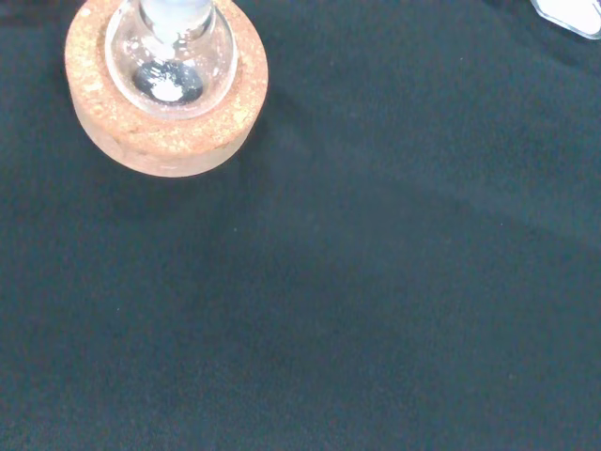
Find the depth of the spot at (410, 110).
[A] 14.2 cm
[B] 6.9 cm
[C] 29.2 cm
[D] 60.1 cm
C

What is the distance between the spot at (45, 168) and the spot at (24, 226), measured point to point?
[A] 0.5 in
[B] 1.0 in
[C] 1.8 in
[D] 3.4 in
B

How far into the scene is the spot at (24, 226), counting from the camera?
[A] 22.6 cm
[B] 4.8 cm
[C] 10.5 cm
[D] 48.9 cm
A

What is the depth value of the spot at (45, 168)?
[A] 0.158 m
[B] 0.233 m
B

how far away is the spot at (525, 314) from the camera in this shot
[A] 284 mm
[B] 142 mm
A

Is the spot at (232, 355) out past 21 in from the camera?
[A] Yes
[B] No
B

